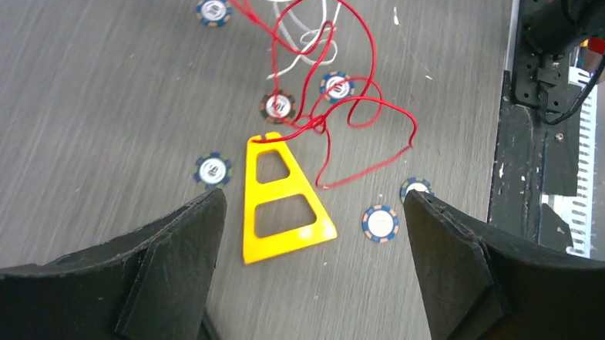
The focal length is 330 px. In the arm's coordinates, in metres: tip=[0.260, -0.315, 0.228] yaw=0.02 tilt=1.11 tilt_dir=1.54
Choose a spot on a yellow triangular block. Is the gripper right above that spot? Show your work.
Yellow triangular block: at (262, 247)
Where the gripper would land: (304, 219)
Gap right in the picture ~ -0.043 m
Gap up in the picture ~ -0.028 m
Picture right, in the arm's axes = (cos(yaw), sin(yaw)) = (cos(0.02), sin(0.02)) = (1.000, 0.020)
Picture up, in the arm's axes = (-sin(yaw), cos(yaw)) = (-0.020, 1.000)
Move = gap right * picture right + gap up * picture up = -0.043 * (1.000, 0.020) + (-0.028) * (-0.020, 1.000) = (-0.042, -0.029) m
New position = tip + move = (0.260, -0.315) + (-0.042, -0.029) = (0.218, -0.344) m
Length of the move = sqrt((-0.042)**2 + (-0.029)**2) = 0.051 m
Lined up (within 0.02 m)? 0.051 >= 0.02, so no
